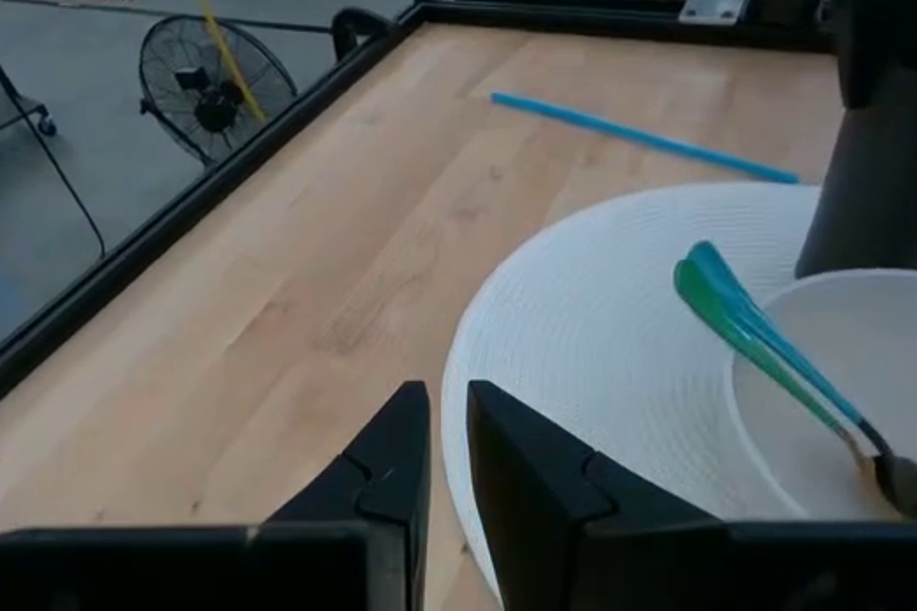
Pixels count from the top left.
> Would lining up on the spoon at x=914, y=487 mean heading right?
yes
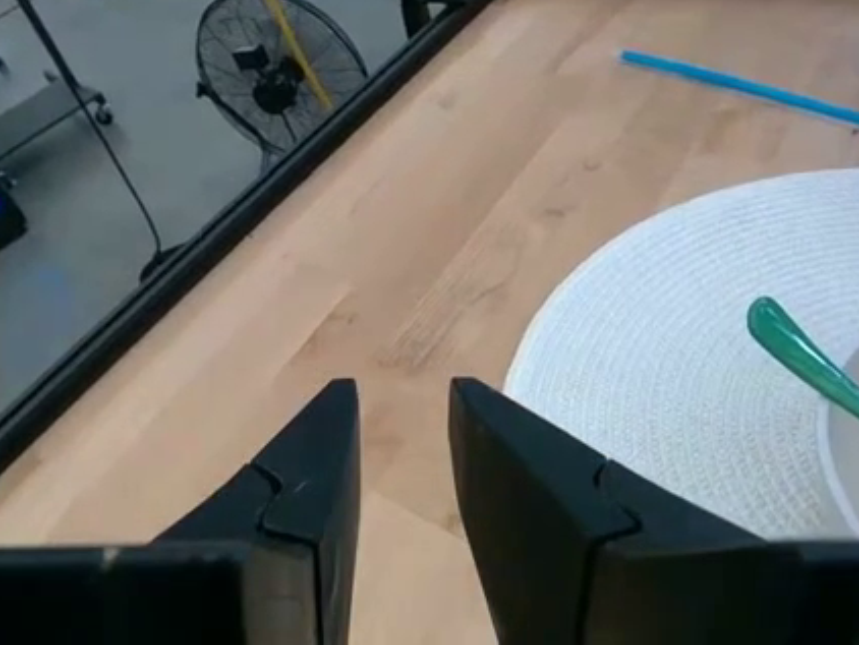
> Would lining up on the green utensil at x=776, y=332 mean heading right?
yes
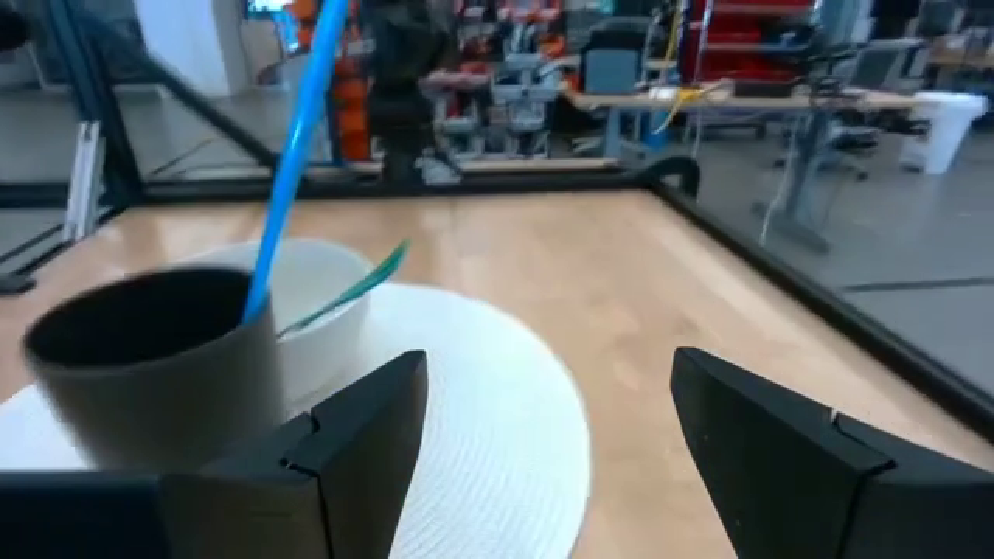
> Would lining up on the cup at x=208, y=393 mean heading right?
no
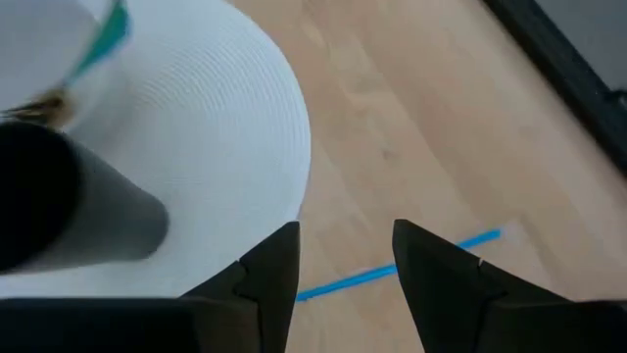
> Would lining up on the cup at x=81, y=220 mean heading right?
no
